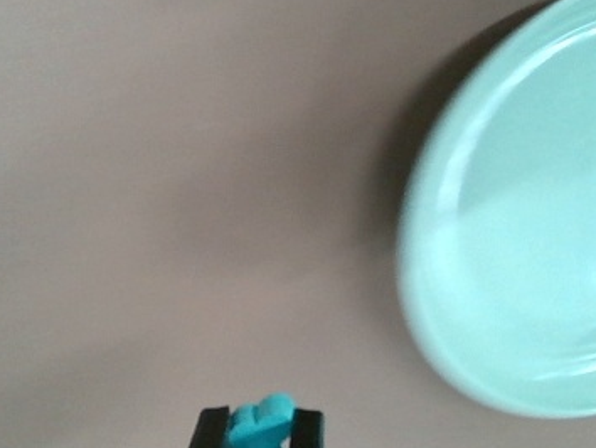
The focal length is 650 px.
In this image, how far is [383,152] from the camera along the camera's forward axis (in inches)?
9.85

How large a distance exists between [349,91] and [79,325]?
0.458ft

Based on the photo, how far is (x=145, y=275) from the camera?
25.6 centimetres

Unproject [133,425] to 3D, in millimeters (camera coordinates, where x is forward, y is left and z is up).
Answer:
(286, 71, -88)

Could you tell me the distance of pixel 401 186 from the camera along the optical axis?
0.258 meters

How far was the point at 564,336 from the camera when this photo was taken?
300 millimetres

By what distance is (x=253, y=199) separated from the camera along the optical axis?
250mm

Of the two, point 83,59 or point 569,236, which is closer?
point 83,59

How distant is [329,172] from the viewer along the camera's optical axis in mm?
250

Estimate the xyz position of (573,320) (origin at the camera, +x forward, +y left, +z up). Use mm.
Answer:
(298, -127, -45)

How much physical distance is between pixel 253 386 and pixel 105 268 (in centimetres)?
8.5

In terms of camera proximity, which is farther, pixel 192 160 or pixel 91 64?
pixel 192 160

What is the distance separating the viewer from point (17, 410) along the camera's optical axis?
0.272m

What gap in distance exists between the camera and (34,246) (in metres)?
0.243

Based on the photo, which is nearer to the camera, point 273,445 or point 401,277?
point 273,445

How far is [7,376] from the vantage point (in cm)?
26.4

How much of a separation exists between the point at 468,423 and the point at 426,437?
2.2cm

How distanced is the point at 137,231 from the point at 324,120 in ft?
0.268

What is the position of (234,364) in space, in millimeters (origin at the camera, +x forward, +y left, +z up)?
(281, 27, -60)

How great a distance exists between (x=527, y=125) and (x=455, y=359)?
10.0 centimetres

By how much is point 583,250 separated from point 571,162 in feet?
0.142

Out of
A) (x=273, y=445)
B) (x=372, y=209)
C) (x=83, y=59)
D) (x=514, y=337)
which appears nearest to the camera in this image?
(x=273, y=445)

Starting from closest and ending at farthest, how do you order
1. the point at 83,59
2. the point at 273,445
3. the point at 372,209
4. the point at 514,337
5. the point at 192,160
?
the point at 273,445 < the point at 83,59 < the point at 192,160 < the point at 372,209 < the point at 514,337
